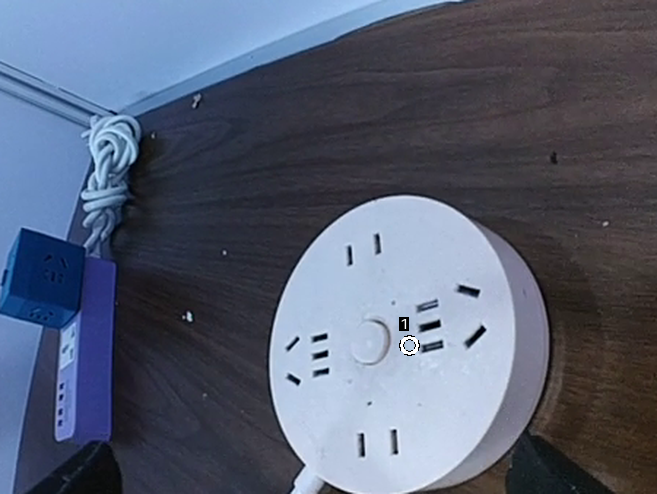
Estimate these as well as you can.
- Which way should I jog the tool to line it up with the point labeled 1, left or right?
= right
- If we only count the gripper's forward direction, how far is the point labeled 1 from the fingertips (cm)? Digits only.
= 5.3
